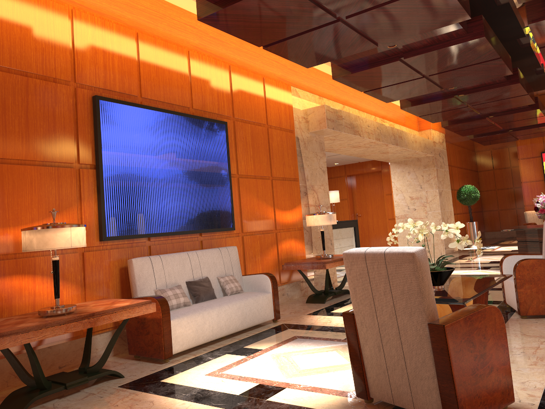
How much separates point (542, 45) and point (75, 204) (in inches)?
245

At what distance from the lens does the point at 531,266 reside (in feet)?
15.6

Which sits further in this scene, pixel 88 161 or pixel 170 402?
pixel 88 161

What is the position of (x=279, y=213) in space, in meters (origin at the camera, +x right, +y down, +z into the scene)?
(0.11, 0.43, 7.18)

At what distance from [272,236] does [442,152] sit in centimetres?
866

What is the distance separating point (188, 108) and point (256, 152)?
139 cm

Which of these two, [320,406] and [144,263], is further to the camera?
[144,263]

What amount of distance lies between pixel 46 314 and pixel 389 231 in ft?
42.5

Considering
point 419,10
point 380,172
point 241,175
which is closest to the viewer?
point 419,10

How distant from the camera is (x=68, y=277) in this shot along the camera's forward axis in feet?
14.1

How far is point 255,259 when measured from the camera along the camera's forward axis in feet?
21.5

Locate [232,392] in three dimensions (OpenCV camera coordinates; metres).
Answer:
(-0.28, 1.45, 3.32)

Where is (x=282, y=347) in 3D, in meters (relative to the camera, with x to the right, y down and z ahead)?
(0.10, 1.52, 4.43)

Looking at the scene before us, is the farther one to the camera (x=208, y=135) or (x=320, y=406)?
(x=208, y=135)

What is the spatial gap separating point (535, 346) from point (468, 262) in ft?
22.8

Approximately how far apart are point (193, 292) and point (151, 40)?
9.53 ft

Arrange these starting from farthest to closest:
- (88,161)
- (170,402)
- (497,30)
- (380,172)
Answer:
(380,172) → (497,30) → (88,161) → (170,402)

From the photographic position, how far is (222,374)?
12.3ft

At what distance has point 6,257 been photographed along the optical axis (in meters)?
3.91

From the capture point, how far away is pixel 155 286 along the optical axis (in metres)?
4.71

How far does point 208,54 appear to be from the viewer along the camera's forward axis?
20.7 feet

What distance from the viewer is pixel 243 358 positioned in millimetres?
4160

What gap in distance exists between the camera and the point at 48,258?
4.18m
